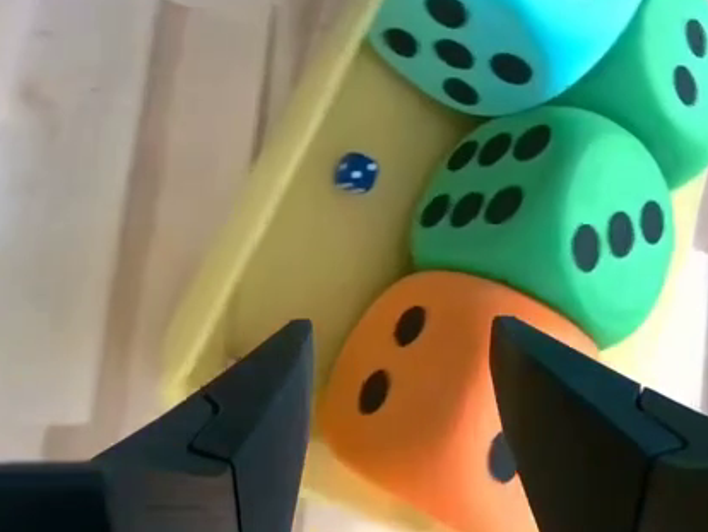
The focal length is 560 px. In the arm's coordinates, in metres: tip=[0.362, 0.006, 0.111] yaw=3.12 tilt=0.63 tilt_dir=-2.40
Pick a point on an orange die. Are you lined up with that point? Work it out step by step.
Orange die: at (416, 404)
Going straight down, the gripper lands at: (239, 324)
Gap right in the picture ≈ 0.042 m
Gap up in the picture ≈ -0.024 m
Picture right, in the arm's axes = (cos(yaw), sin(yaw)) = (cos(3.12), sin(3.12)) = (-1.000, 0.022)
Picture up, in the arm's axes = (-sin(yaw), cos(yaw)) = (-0.022, -1.000)
Move = gap right * picture right + gap up * picture up = 0.042 * (-1.000, 0.022) + (-0.024) * (-0.022, -1.000) = (-0.041, 0.025) m
Target = tip + move = (0.362, 0.006) + (-0.041, 0.025) = (0.321, 0.031) m
Length of the move = sqrt((-0.041)^2 + 0.025^2) = 0.048 m
Lined up (within 0.02 m)? 0.048 >= 0.02, so no
